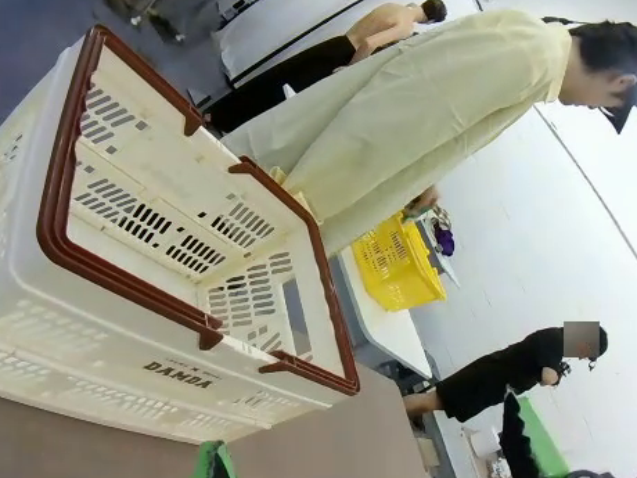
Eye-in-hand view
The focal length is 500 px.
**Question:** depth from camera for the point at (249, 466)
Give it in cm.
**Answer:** approx. 61.3 cm

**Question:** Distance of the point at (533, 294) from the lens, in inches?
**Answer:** approx. 166.1 in

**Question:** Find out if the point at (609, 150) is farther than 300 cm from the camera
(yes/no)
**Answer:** yes

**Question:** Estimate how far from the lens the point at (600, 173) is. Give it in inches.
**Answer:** approx. 168.7 in

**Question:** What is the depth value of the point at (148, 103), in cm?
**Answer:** approx. 45.9 cm

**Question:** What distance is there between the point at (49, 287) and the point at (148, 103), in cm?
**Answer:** approx. 24.0 cm

